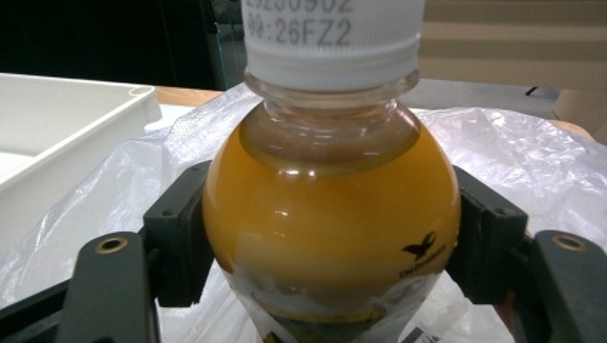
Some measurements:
(1) Estimate the camera's range to the point at (445, 136). Round it. Tell me briefly.
Solution: Close to 32 cm.
(2) depth from camera for the point at (430, 326)
Round it. Tell me briefly.
Solution: Maybe 17 cm.
(3) Distance of the juice bottle at (331, 207) from the lens? Round it. Answer in a sentence.
Solution: The camera is 6 cm from the juice bottle at (331, 207).
